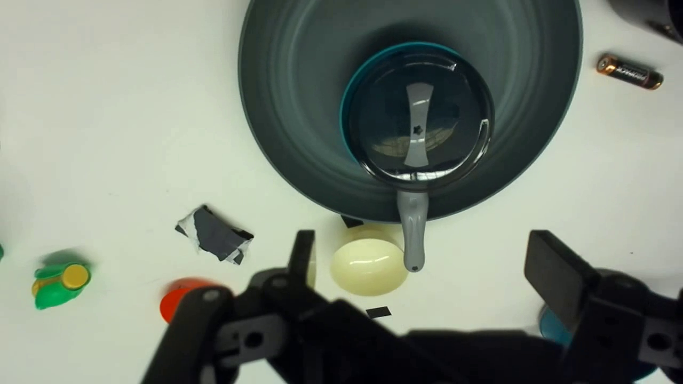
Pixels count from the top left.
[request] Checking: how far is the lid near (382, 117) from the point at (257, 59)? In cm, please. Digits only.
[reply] 10.5
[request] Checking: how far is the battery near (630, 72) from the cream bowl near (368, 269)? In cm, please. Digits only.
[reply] 28.0
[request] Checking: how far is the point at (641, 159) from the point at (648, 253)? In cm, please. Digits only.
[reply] 12.9
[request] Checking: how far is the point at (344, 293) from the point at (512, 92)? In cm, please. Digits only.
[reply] 28.9
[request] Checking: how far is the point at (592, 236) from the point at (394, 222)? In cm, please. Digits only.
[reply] 22.0
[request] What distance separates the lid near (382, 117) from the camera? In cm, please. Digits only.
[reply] 29.9
